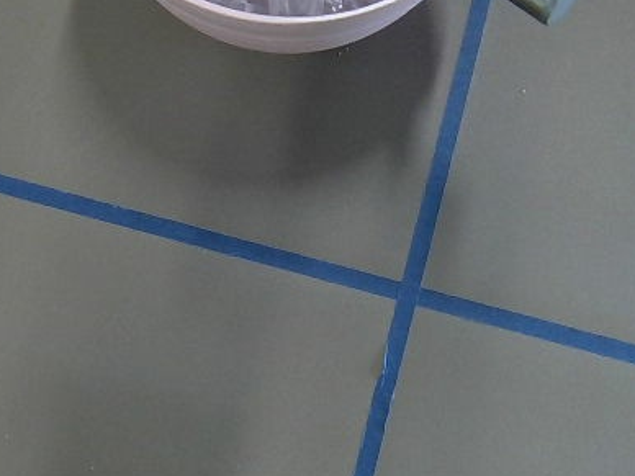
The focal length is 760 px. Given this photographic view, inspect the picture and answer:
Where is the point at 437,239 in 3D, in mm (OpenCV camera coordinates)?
(63, 1, 404)

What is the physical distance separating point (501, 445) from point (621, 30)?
0.237 meters

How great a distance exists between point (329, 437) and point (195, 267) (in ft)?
0.364

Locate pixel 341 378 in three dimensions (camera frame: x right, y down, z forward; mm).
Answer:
(12, 72, 385)

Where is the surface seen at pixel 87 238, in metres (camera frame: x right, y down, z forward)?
(-0.121, 0.000, 0.390)

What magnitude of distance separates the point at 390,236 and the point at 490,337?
7.3 centimetres

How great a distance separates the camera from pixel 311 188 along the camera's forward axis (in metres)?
0.404

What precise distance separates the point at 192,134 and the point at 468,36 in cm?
16.2

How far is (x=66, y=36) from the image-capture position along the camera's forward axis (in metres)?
0.412

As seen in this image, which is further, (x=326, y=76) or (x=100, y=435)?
(x=326, y=76)

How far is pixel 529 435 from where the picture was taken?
38.6 cm

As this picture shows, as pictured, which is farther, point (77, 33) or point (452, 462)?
point (77, 33)

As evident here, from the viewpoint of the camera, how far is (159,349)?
381 millimetres

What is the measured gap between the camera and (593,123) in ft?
1.389

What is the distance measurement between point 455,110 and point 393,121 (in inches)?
1.36

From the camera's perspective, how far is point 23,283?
38.3cm

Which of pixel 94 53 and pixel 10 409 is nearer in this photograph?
pixel 10 409

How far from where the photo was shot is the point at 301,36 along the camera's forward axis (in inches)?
13.34

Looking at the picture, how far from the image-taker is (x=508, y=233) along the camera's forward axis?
407 millimetres

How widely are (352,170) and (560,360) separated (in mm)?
145

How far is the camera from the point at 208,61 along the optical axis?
1.362 ft
